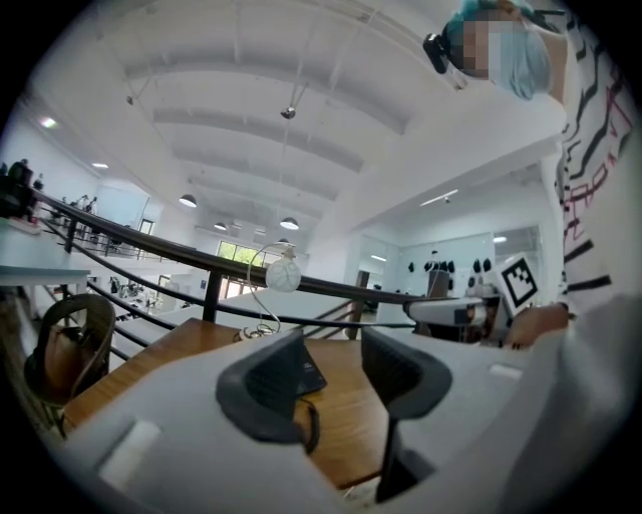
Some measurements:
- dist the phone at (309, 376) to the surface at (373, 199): 9 ft.
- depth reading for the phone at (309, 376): 1 ft.
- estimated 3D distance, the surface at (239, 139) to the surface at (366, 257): 15 ft.
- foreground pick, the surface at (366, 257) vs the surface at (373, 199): The surface at (373, 199).
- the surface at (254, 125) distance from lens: 8 ft.
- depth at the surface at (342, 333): 8 ft.
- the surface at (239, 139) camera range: 9 ft.
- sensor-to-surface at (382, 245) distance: 14 ft.
